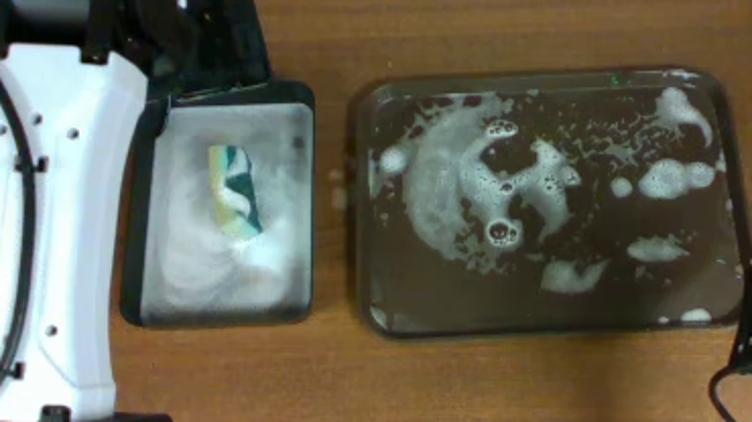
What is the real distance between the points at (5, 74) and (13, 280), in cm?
10.0
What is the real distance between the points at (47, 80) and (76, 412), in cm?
15.8
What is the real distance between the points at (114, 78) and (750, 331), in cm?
47.9
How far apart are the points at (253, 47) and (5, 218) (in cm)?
26.5
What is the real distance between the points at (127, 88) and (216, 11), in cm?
19.2
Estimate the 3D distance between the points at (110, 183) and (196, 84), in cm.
18.3
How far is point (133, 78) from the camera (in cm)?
47.1
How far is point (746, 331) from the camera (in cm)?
69.3
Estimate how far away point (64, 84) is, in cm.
44.4
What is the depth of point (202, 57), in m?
0.638
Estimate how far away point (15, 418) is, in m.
0.420
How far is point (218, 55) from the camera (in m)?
0.639
